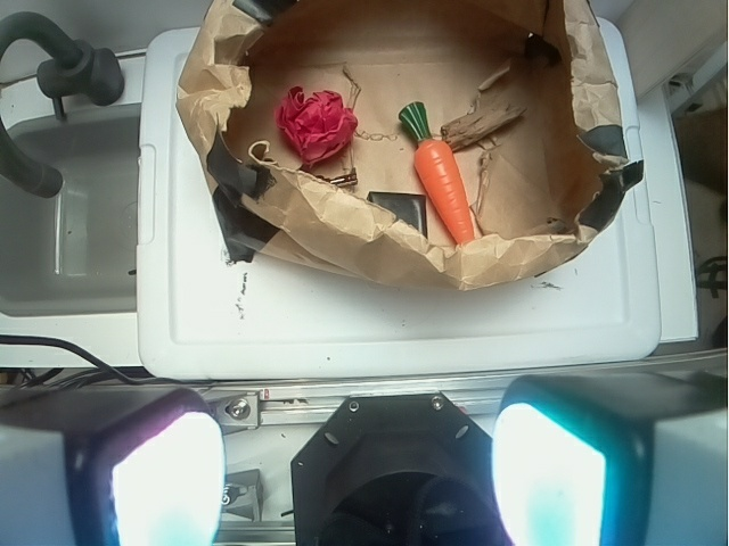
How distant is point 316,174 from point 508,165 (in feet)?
0.507

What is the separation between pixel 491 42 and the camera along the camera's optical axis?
300mm

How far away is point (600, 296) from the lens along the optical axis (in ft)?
0.941

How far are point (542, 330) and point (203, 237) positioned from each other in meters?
0.275

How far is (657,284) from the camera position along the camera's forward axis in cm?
28.6

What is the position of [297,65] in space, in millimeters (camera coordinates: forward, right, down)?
(307, -41, -178)

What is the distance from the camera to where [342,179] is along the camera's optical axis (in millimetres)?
294

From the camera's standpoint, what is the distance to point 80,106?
1.023 feet

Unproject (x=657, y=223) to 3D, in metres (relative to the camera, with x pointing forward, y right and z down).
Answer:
(0.291, 0.257, -0.045)

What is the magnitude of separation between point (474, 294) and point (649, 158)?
194 millimetres

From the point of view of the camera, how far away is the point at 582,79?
19.7cm

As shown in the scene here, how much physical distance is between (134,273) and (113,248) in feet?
0.099

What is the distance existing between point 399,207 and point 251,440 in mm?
208

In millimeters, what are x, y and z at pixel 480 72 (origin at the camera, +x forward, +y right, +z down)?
(304, 111, -172)

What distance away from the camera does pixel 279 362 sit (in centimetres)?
28.6

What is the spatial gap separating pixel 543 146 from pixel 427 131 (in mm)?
97

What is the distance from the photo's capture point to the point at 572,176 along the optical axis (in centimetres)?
28.6

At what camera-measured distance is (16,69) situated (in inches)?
12.18
